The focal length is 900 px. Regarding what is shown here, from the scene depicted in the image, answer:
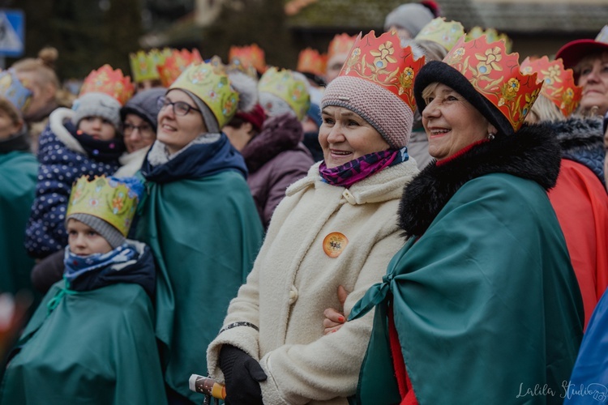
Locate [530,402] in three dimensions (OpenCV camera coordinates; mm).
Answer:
(782, 692, 3121)

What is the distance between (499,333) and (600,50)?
2490 mm

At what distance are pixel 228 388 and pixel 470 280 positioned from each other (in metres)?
1.21

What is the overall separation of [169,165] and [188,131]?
0.80 feet

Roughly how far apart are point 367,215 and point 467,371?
942 mm

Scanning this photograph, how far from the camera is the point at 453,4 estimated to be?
20234mm

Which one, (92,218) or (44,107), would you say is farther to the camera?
(44,107)

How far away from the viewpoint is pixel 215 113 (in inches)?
219

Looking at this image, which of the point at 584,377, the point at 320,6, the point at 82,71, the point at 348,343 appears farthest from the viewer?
the point at 82,71

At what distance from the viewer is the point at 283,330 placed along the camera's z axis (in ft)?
12.7

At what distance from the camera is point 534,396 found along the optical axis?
3.14 metres

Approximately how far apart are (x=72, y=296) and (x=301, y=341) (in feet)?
6.73

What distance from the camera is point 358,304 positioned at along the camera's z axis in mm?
3523

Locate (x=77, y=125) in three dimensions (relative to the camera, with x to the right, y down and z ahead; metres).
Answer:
(-1.60, -0.54, 6.40)

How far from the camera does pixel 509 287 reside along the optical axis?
10.3ft

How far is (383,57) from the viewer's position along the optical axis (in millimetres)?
3957

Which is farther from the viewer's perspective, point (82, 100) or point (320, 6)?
point (320, 6)

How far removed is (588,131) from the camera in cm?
441

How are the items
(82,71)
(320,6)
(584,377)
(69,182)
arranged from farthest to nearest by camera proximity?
(82,71), (320,6), (69,182), (584,377)

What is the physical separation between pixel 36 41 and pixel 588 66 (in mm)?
21726

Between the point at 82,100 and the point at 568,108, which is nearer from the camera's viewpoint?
the point at 568,108

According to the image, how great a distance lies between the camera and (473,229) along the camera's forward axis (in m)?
3.24

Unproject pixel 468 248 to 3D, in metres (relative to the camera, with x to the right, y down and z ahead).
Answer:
(0.59, 0.16, 3.22)
